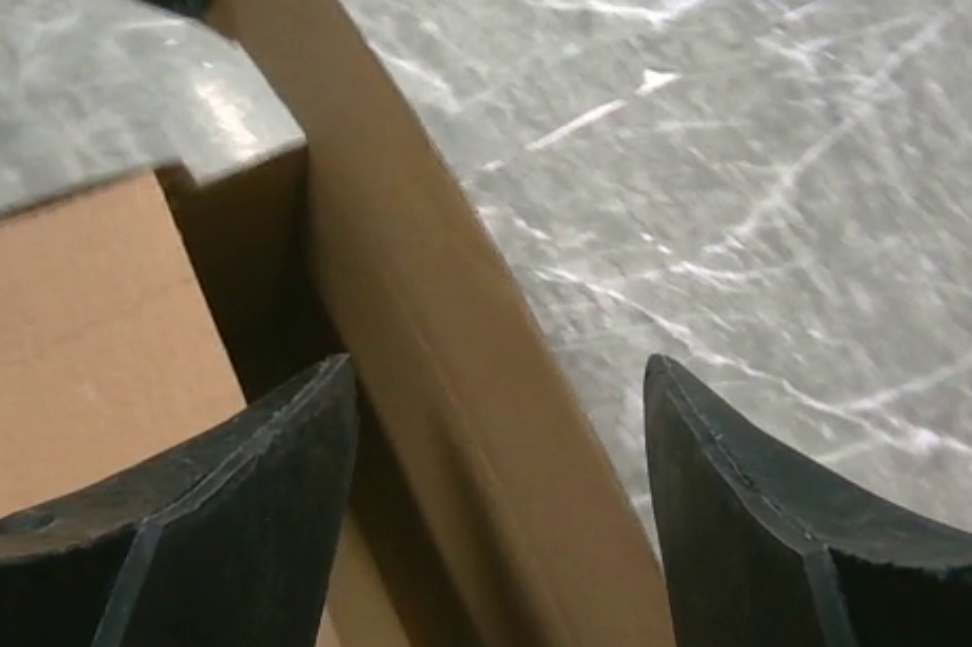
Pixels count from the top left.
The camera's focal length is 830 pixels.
Input: The distance from the gripper fingertips to the cardboard at 72,287 is what (centimeters)? Roughly is fine.
Output: 10
